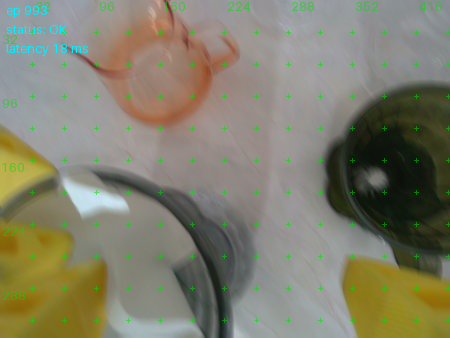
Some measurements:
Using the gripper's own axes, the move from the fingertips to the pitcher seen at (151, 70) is 2 inches to the left, 2 inches up and 6 inches forward.
